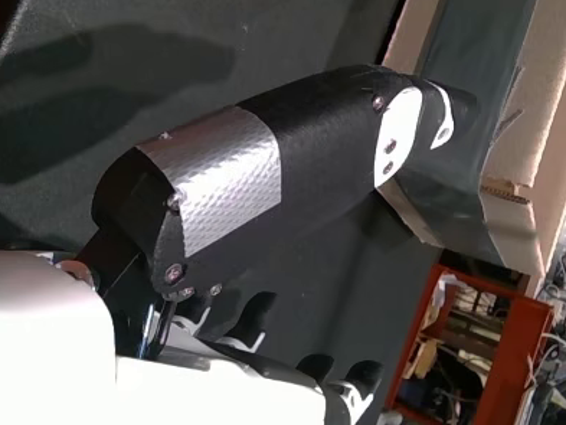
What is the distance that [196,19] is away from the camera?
6.82 inches

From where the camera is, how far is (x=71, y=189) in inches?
5.96

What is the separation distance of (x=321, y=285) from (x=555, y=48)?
166mm

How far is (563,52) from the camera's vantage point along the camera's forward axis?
271 mm

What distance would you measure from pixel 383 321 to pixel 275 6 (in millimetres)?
285

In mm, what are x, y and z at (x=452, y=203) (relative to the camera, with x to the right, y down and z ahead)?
(90, -5, 308)

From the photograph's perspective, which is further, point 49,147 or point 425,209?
point 425,209

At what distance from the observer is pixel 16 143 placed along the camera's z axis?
133 mm

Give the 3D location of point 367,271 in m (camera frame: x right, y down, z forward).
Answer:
(0.054, 0.037, 0.370)

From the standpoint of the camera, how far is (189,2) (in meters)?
0.168

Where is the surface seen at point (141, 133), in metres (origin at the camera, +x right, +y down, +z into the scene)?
(-0.043, -0.024, 0.168)

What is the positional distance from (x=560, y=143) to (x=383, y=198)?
17.5cm

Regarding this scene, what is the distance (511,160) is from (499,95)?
0.103ft

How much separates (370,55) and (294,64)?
73mm

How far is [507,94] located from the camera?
0.272 m

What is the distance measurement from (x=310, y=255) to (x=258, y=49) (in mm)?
119

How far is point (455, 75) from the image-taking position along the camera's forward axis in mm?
279

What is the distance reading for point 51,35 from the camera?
132mm

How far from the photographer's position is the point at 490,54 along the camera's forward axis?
0.906 ft
